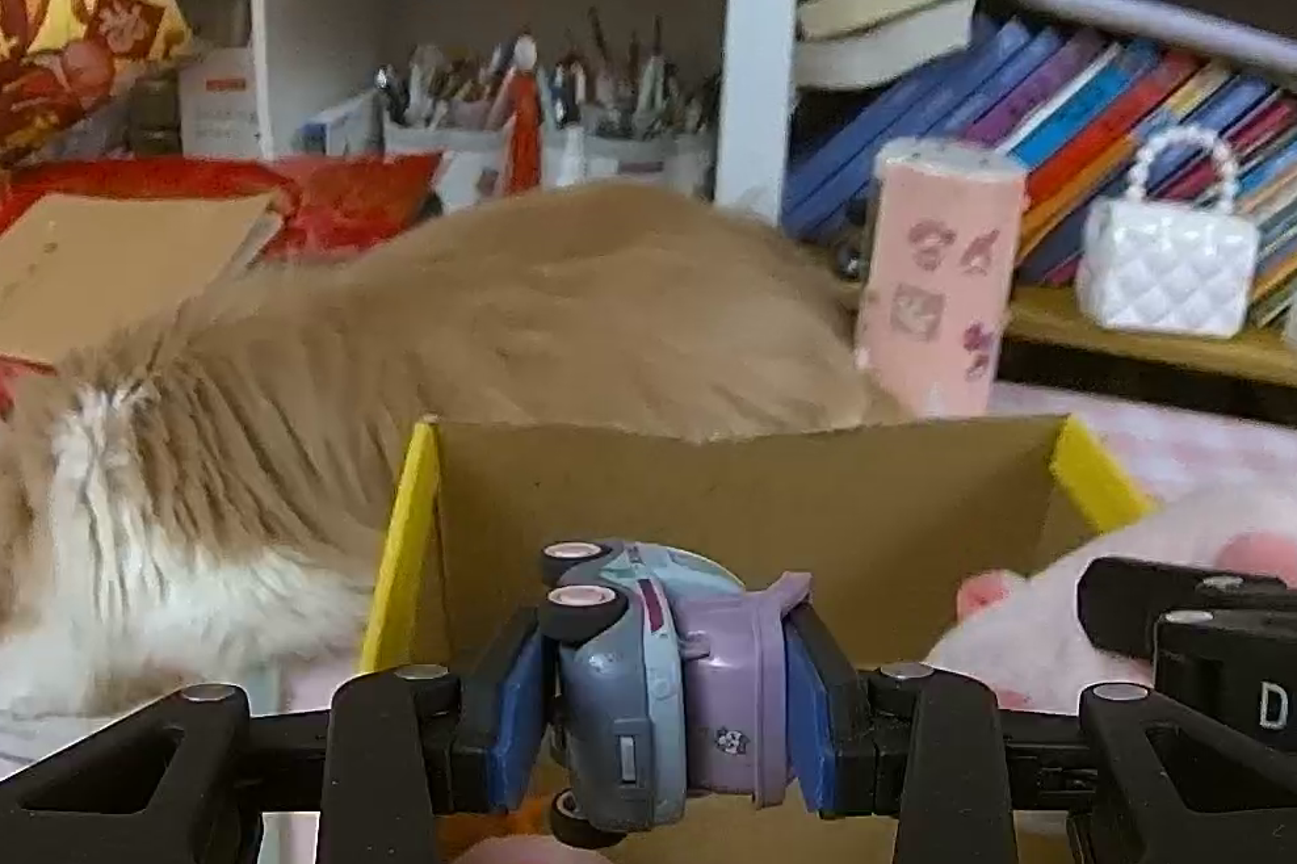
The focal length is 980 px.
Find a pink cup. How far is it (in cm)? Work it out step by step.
Location: (932, 311)
Endpoints: (869, 269), (1010, 286)
Size in pixels = sqrt((1010 - 869)**2 + (286 - 269)**2) = 142 px
Real size ~ 7.9 cm
Distance = focal length * real size / size in pixels = 980 * 7.9 / 142 = 54.5 cm
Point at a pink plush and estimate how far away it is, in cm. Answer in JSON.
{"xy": [1020, 637], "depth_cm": 18.2}
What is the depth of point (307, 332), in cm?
40.7
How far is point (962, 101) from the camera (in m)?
0.649
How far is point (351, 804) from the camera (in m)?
0.073
